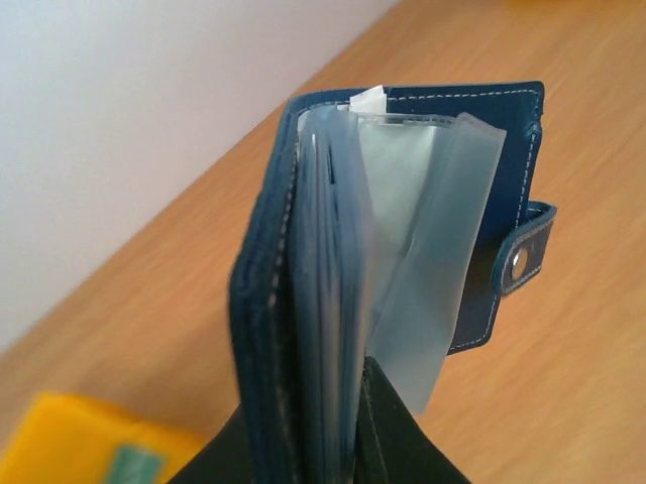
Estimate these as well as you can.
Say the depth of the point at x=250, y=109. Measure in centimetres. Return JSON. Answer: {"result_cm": 54.6}
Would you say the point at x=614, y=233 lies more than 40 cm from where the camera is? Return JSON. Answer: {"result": false}
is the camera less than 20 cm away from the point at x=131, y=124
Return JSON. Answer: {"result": false}
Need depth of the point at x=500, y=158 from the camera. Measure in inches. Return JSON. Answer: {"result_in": 4.8}
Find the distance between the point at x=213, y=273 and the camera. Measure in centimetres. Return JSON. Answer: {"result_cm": 43.2}
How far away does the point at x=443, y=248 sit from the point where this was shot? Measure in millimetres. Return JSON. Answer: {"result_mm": 118}
